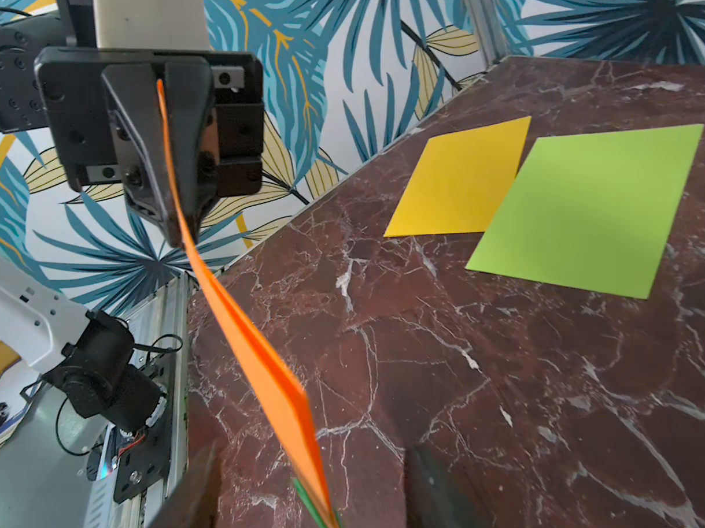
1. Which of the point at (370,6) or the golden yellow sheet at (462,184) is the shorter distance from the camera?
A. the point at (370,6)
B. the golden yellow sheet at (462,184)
B. the golden yellow sheet at (462,184)
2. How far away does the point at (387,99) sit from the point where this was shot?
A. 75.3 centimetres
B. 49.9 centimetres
A. 75.3 centimetres
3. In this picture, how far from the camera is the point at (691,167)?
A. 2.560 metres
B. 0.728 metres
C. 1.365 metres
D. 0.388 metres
D. 0.388 metres
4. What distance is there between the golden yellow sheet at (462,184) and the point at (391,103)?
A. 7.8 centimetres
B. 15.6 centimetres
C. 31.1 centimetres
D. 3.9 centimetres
C. 31.1 centimetres
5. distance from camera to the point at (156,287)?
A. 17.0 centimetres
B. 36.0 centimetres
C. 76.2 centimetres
C. 76.2 centimetres
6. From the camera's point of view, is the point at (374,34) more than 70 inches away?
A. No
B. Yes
A. No
